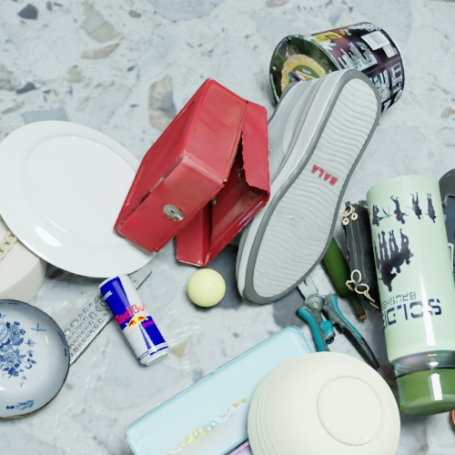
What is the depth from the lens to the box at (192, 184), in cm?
85.5
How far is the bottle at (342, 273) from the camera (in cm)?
91.6
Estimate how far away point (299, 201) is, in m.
0.845
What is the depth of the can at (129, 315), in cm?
85.0
